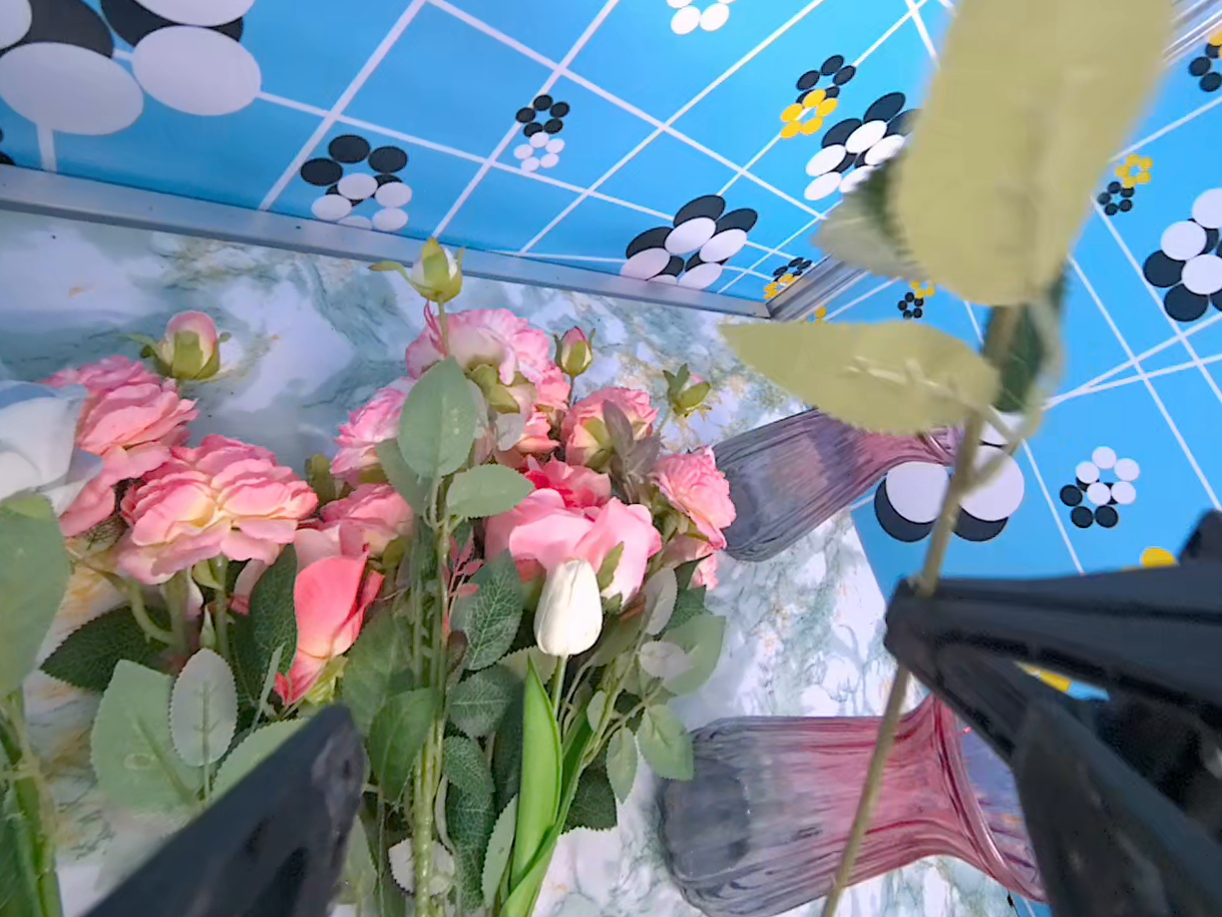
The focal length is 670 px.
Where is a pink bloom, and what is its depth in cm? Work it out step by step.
Pixel: (220, 502)
Endpoints: (201, 442), (221, 554)
Size in the image = √((221 - 201)² + (554 - 442)²) = 114 px
Actual size ≈ 4.8 cm
Distance = focal length × actual size / size in the image = 670 × 4.8 / 114 = 28.2 cm
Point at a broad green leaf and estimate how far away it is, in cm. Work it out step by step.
Pixel: (8, 577)
Endpoints: (2, 505), (18, 687)
Size in the image = √((18 - 2)² + (687 - 505)²) = 183 px
Actual size ≈ 5.8 cm
Distance = focal length × actual size / size in the image = 670 × 5.8 / 183 = 21.2 cm
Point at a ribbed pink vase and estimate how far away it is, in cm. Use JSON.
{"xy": [759, 817], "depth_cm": 37.9}
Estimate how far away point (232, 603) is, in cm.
29.6
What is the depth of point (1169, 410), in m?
0.658
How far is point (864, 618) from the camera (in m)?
0.715
